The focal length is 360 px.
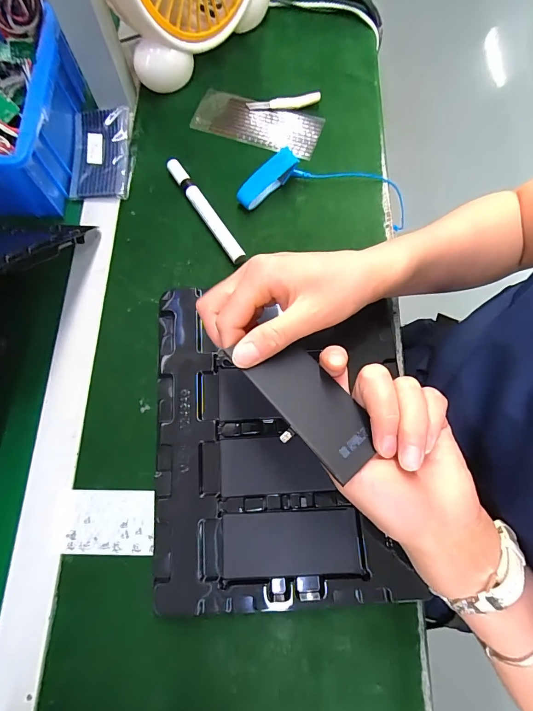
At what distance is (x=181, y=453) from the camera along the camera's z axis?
305 millimetres

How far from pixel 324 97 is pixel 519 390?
0.40 meters

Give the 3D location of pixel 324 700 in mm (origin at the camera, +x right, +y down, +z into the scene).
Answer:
(43, 258, 266)

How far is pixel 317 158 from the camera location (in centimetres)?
41.2

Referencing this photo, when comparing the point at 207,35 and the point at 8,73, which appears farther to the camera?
the point at 207,35

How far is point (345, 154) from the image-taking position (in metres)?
0.41

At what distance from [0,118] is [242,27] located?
1.036 ft

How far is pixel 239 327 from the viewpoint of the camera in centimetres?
23.4

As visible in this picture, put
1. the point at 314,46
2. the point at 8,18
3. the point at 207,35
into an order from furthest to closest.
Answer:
the point at 314,46 > the point at 207,35 > the point at 8,18

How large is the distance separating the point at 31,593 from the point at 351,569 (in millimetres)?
262

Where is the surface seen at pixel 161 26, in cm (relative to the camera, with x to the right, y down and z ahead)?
(-10.9, -34.3, 37.1)

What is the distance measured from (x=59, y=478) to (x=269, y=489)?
18.4 centimetres

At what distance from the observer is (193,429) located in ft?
1.02

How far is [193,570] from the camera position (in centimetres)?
27.9

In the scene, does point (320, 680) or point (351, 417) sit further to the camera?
point (320, 680)

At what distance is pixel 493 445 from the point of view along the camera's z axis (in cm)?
23.5

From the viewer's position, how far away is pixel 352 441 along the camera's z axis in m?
0.22

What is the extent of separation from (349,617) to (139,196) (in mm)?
455

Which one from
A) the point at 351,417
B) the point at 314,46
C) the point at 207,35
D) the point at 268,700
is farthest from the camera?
the point at 314,46

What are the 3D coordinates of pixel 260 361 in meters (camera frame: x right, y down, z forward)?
(-0.004, 0.004, 0.228)

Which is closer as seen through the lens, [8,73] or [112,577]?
[112,577]

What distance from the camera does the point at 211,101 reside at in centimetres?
43.9

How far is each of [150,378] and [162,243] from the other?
15.1cm
